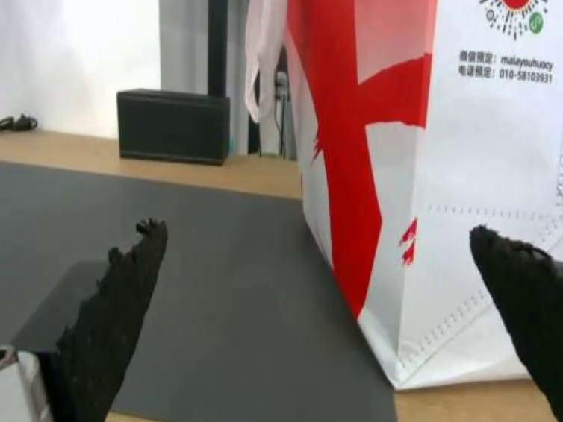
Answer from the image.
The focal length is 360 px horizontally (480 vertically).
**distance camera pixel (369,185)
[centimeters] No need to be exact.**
24 cm

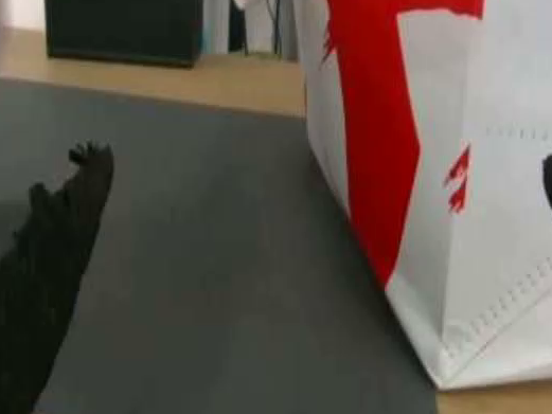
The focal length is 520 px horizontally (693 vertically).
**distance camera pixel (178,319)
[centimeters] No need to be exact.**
31 cm

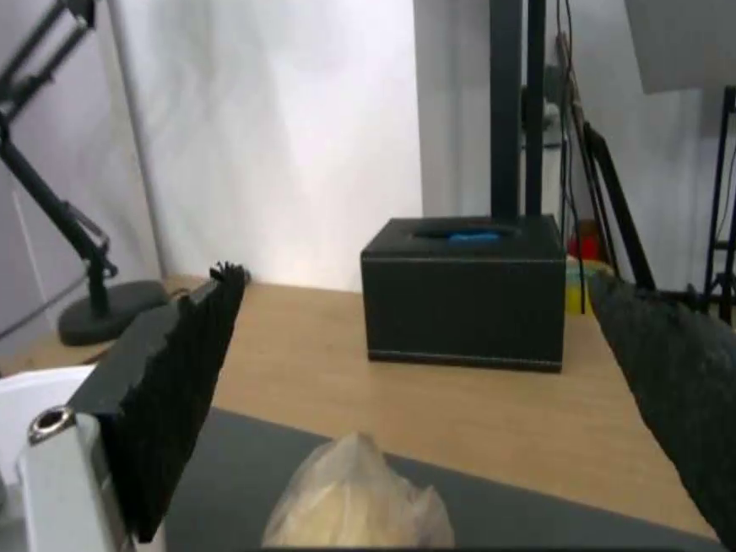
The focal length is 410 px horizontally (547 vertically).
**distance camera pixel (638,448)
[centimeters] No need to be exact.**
31 cm

